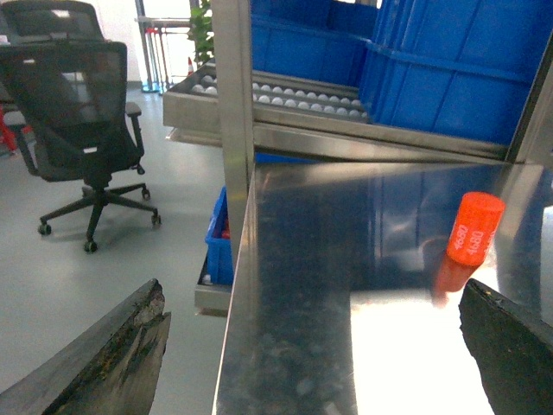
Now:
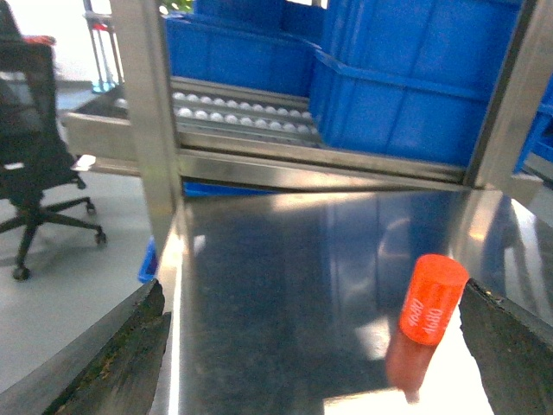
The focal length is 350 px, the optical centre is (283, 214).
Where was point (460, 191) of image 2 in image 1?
[502, 165]
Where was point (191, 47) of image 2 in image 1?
[253, 42]
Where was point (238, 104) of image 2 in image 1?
[294, 92]
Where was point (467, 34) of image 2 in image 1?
[513, 20]
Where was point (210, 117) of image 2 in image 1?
[271, 100]
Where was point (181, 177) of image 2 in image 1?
[254, 146]
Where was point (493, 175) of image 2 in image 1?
[534, 152]
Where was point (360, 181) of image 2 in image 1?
[408, 153]
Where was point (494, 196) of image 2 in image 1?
[534, 169]
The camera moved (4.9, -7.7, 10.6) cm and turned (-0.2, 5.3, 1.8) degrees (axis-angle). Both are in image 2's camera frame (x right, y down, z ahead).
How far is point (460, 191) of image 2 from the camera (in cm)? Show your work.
In image 1: (502, 165)
Lens distortion: small
Without the rotation = (502, 165) rotated by (0.2, -5.3, -1.8) degrees = (458, 160)
Shift in y = 160 - 191 = -31 px
Pixels from centre = 160 - 214 = -54 px
Depth = (focal length * move down - pixels from centre * move ahead) / shift = (350 * (-7.7) - (-54) * 10.6) / (-31) = (-2695 - (-572.4)) / (-31) = -2122.6 / (-31) = 68.5 cm
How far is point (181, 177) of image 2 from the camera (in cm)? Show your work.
In image 1: (254, 146)
Lens distortion: small
Without the rotation = (254, 146) rotated by (0.2, -5.3, -1.8) degrees = (219, 145)
Shift in x = 219 - 181 = 38 px
Pixels from centre = 219 - 283 = -64 px
Depth = (focal length * move right - pixels from centre * move ahead) / shift = (350 * 4.9 - (-64) * 10.6) / 38 = (1715 - (-678.4)) / 38 = 2393.4 / 38 = 63.0 cm
